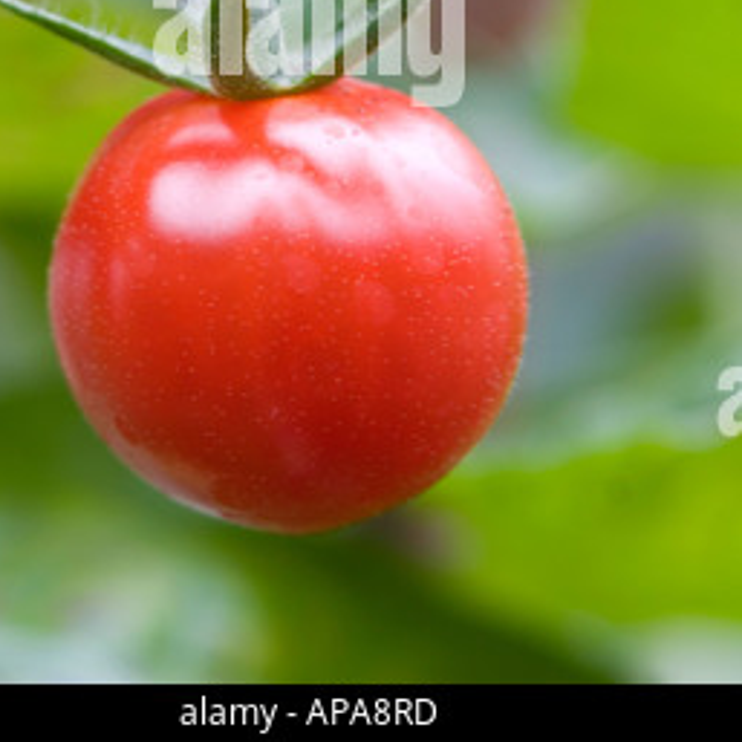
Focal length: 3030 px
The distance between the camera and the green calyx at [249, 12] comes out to 17.8 cm.
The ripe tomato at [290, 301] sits 17.2 cm from the camera.
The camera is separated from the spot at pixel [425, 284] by 17.4 cm.
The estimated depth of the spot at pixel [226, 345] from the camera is 17.3 cm.
